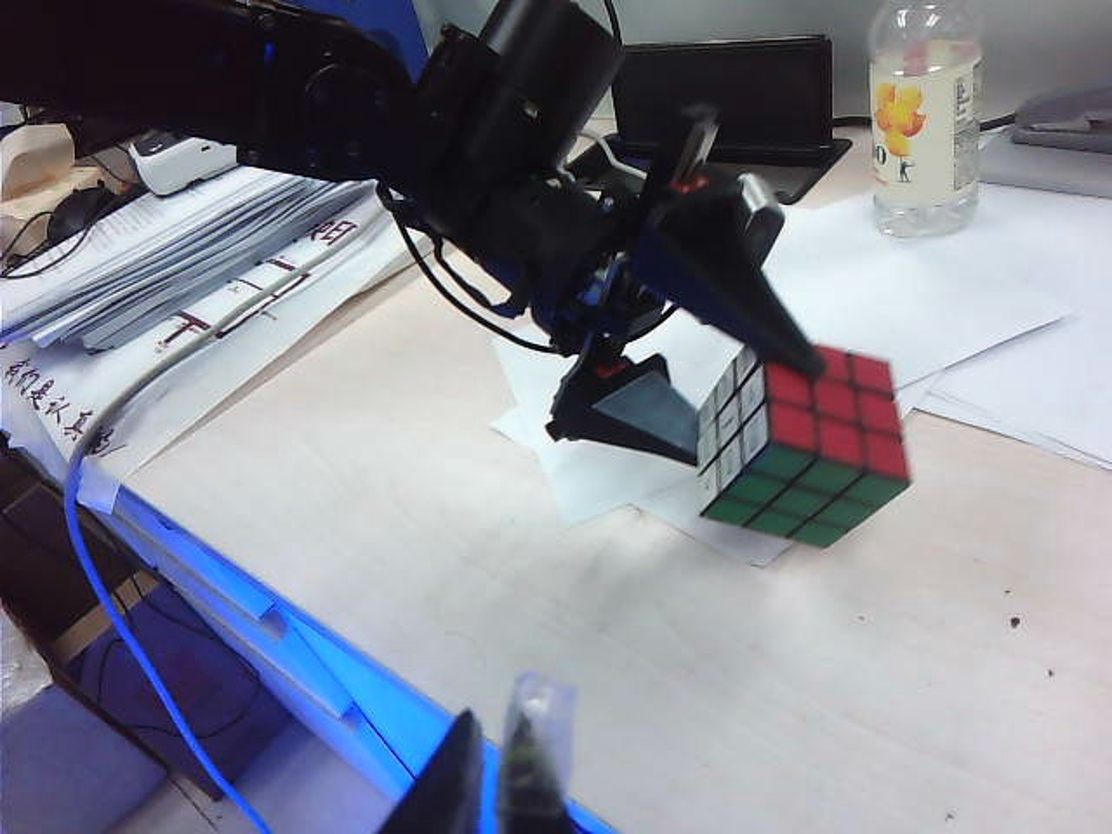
> Depth from the camera, the cube located at (x=801, y=456) as reference: is the bottle closer or farther?
farther
> To reach the bottle, which vertical direction in the picture must the cube located at (x=801, y=456) travel?
up
> Is a finger opening of 4.1 cm too small for the cube located at (x=801, y=456)? True or false?
true
